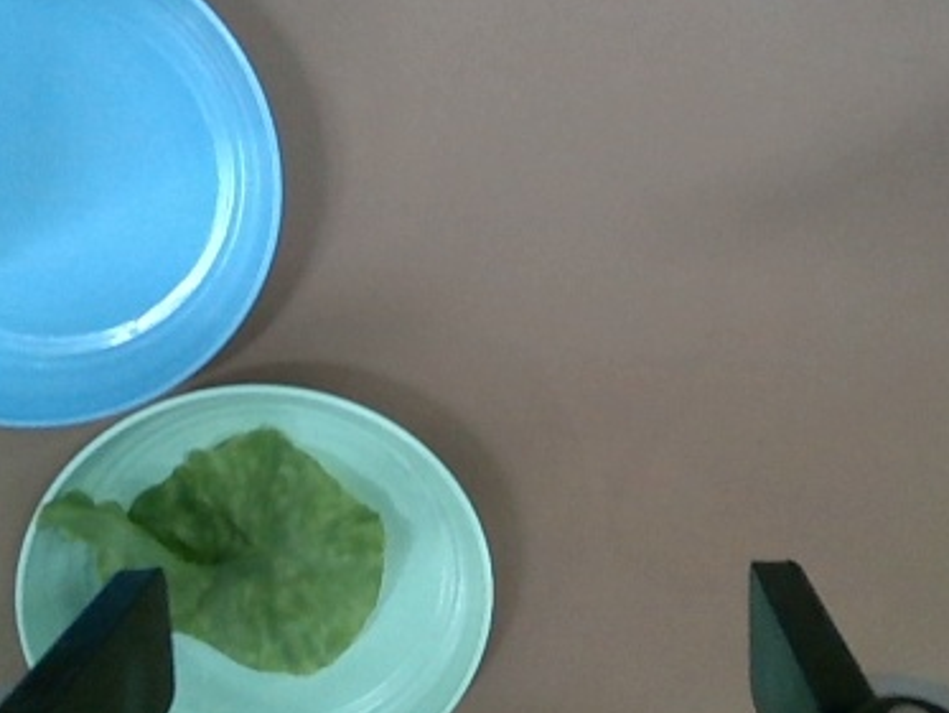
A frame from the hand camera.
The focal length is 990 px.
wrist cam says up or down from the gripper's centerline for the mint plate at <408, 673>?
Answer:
Looks like down.
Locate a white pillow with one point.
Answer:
I can't answer that: there isn't a white pillow in the photo.
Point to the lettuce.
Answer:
<248, 553>
